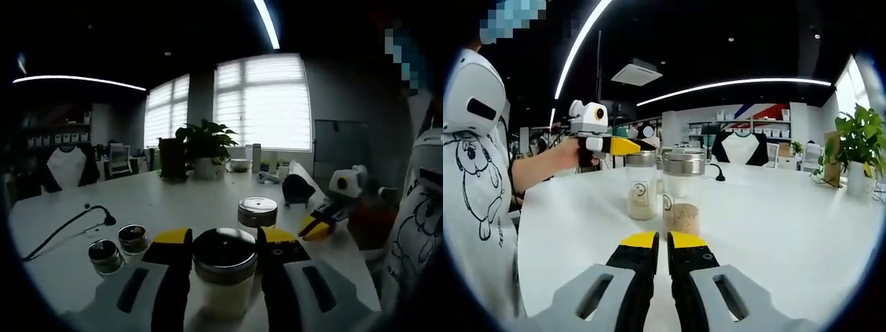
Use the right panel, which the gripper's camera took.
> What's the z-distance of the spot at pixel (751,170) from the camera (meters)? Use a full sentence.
The estimated depth of the spot at pixel (751,170) from the camera is 0.740 meters.
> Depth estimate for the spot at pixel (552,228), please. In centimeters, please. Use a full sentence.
The spot at pixel (552,228) is at a depth of 17.9 centimeters.
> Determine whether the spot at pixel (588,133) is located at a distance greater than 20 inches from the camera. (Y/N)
N.
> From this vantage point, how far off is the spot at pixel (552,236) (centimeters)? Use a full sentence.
From where the picture was taken, the spot at pixel (552,236) is about 15.7 centimeters away.
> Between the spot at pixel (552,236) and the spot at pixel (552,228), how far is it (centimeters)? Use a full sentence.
The straight-line distance between the spot at pixel (552,228) and the spot at pixel (552,236) is 2.8 centimeters.
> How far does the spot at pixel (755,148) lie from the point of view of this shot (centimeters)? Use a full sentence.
The camera sees the spot at pixel (755,148) at a depth of 96.1 centimeters.
